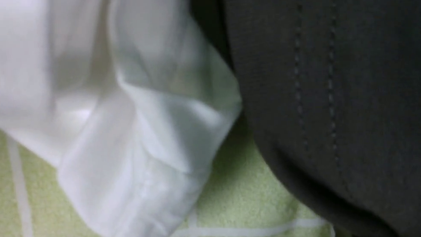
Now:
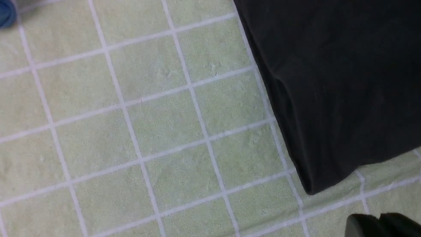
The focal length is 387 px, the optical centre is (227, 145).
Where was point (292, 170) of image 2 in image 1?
out of view
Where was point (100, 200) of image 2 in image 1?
out of view
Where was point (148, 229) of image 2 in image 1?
out of view
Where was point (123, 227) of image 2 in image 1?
out of view
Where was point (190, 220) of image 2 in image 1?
out of view
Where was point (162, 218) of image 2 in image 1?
out of view
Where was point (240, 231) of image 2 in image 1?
out of view
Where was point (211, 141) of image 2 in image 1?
out of view
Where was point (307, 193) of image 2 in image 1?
out of view
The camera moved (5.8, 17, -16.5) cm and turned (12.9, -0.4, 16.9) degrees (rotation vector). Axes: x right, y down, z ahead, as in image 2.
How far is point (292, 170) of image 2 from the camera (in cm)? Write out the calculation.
In image 1: out of view, so can't triangulate
Depth by eye ≈ 28.1 cm
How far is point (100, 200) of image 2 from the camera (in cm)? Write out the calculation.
In image 1: out of view, so can't triangulate
Depth by eye ≈ 26.2 cm
